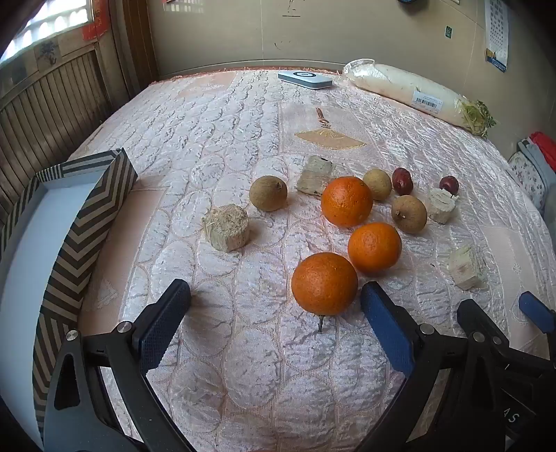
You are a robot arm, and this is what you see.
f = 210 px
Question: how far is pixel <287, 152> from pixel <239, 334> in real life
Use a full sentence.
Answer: The segment joining pixel <239, 334> and pixel <287, 152> has a length of 157 millimeters.

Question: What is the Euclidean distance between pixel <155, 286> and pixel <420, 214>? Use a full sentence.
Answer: Pixel <420, 214> lies at a distance from pixel <155, 286> of about 178 millimeters.

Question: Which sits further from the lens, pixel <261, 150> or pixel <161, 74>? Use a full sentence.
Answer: Of the two, pixel <161, 74> and pixel <261, 150>, the farther is pixel <161, 74>.

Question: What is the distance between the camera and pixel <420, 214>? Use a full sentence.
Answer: Pixel <420, 214> appears at a camera distance of 121 millimeters.

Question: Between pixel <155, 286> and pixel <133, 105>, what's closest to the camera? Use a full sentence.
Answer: Of pixel <155, 286> and pixel <133, 105>, nearest the camera position is pixel <155, 286>.

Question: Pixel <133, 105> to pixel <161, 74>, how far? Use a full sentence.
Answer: The straight-line distance between pixel <133, 105> and pixel <161, 74> is 368 millimeters.

